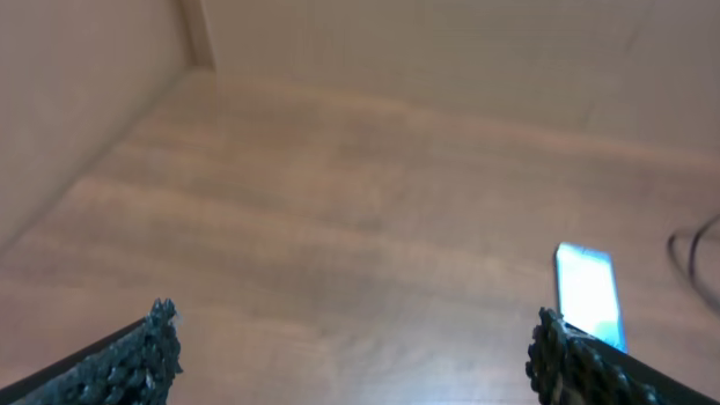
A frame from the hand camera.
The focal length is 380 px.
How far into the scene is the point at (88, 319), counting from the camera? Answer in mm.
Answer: Approximately 454 mm
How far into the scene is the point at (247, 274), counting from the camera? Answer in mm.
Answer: Approximately 507 mm
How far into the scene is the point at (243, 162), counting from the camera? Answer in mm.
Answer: Approximately 653 mm
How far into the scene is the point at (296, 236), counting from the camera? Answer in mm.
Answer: Approximately 555 mm
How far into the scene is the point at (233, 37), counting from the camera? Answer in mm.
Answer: Approximately 790 mm
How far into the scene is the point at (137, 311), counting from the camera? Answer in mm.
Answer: Approximately 464 mm
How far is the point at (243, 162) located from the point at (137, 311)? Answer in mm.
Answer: Approximately 289 mm
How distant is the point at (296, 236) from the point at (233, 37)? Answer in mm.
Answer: Approximately 495 mm
